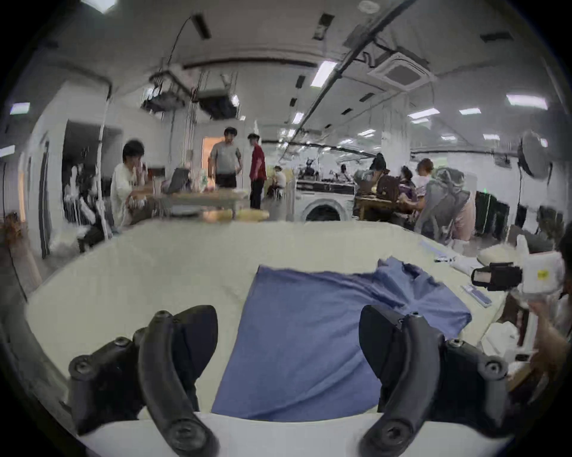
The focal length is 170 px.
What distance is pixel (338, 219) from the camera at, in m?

1.589

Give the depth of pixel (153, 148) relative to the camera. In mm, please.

3840

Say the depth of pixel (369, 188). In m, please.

1.691

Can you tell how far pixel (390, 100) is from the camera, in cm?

463.0

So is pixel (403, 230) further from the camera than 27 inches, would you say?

Yep

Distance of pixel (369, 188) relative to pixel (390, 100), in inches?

252.9

